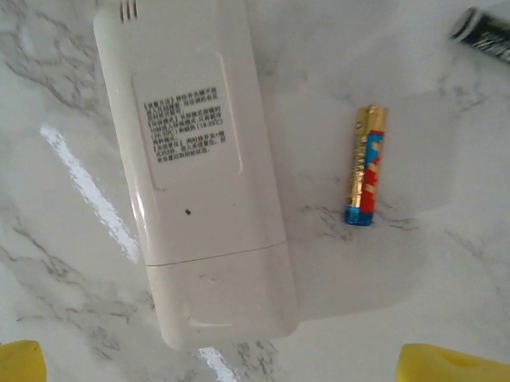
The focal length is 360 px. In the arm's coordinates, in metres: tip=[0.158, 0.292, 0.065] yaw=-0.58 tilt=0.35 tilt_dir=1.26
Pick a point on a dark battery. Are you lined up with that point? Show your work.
Dark battery: at (478, 29)
Where the gripper would land: (230, 311)
Offset right in the picture ≈ 0.080 m
Offset up in the picture ≈ 0.097 m
Picture right, in the arm's axes = (cos(yaw), sin(yaw)) = (cos(-0.58), sin(-0.58)) = (0.836, -0.548)
Picture up, in the arm's axes = (-sin(yaw), cos(yaw)) = (0.548, 0.836)
Move = offset right · picture right + offset up · picture up = 0.080 · (0.836, -0.548) + 0.097 · (0.548, 0.836) = (0.120, 0.037) m
Goal = tip + move = (0.158, 0.292) + (0.120, 0.037) = (0.278, 0.329) m
Length of the move = √(0.120² + 0.037²) = 0.126 m
Lined up (within 0.02 m)? 0.126 ≥ 0.02, so no
